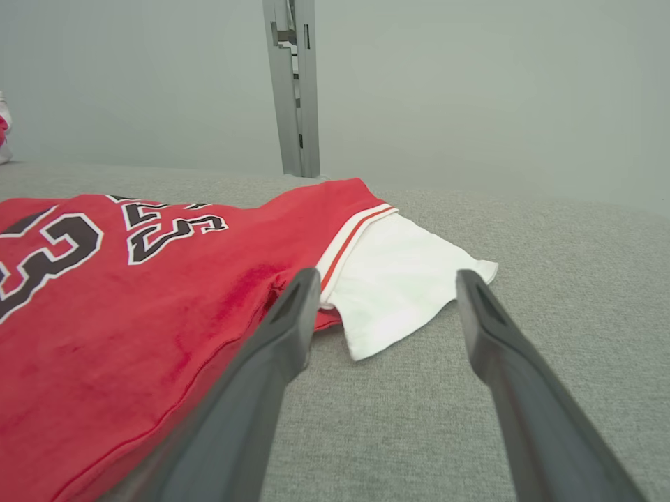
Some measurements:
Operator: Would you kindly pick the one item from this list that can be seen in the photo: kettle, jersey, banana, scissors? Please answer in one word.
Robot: Jersey
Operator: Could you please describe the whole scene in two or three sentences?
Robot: A sports-style garment with bold lettering lies spread out on a fabric-like surface, with part of it between two gripper fingers. Behind it is a plain, pale wall or panel with a metal upright standing in front of it. Part of another object is just visible at the left edge.
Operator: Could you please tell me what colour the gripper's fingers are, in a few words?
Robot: Dark grey.
Operator: What's the range from the camera to the white sleeve at (404, 285)? Answer in mm.
Robot: 231 mm
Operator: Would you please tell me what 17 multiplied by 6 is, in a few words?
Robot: It is 102.
